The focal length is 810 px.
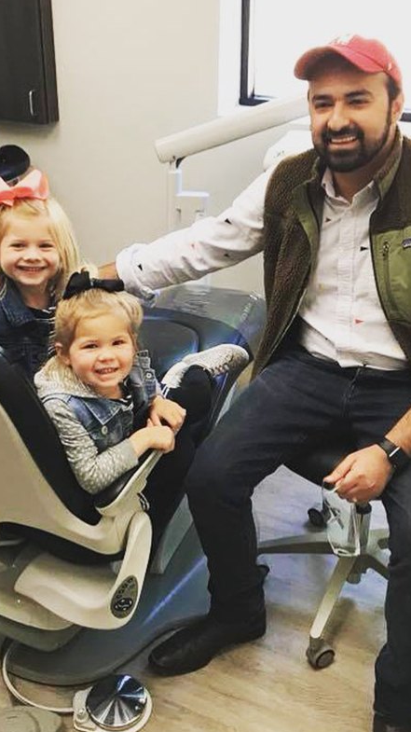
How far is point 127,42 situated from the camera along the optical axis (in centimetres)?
263

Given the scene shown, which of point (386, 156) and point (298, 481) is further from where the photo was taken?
point (298, 481)

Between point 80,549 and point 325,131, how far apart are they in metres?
0.88

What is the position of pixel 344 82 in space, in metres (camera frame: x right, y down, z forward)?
(0.25, -0.51, 1.46)

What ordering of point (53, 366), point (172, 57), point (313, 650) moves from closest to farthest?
point (53, 366)
point (313, 650)
point (172, 57)

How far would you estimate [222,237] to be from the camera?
1.76m

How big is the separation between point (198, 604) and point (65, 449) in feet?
2.21

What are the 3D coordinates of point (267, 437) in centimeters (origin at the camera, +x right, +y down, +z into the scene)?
(12, 14, 161)

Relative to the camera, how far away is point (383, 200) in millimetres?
1537

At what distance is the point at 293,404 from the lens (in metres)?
1.65

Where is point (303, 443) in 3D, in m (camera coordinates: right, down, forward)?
(0.20, 0.16, 1.63)

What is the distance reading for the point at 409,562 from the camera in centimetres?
139

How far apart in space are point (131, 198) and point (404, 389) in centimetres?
155

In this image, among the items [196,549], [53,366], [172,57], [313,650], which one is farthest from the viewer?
[172,57]

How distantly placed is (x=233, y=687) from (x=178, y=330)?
2.73 ft

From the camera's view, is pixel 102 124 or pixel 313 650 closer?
pixel 313 650

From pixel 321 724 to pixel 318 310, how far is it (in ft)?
2.66

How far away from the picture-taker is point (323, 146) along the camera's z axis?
1.52 m

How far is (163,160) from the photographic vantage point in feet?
7.08

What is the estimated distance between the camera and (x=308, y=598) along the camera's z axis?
1861mm

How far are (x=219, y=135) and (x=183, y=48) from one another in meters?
0.64

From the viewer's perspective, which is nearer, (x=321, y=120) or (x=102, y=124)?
(x=321, y=120)

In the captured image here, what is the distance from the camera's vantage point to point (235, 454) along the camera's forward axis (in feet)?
5.19
